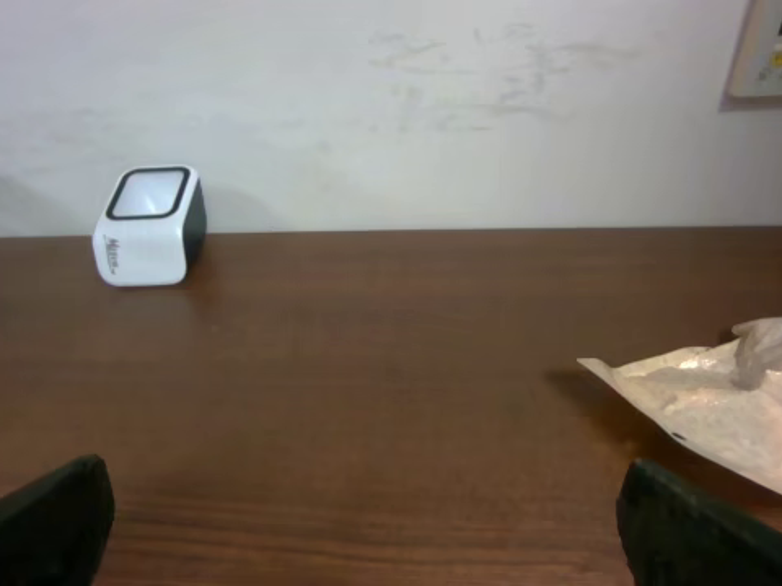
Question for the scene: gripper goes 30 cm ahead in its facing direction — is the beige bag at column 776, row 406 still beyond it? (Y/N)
N

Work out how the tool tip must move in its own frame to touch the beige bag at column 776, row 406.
23.0 cm to the right, then 10.9 cm down, then 17.0 cm forward

